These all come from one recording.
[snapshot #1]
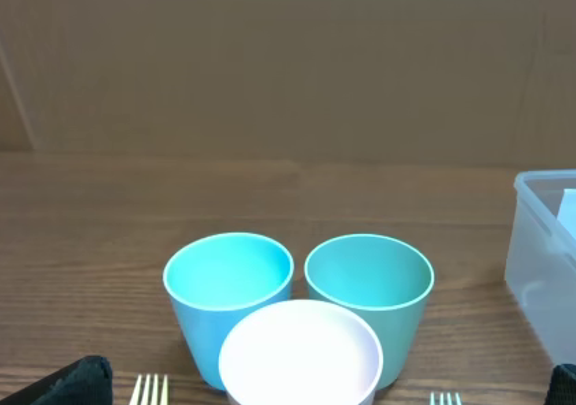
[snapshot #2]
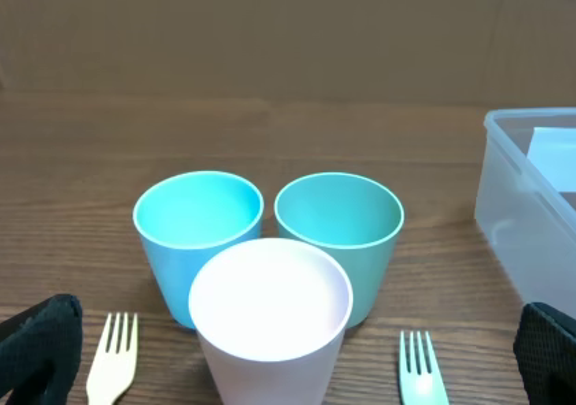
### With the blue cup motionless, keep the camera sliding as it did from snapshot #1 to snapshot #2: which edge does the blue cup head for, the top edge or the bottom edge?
the top edge

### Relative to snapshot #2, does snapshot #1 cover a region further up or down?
up

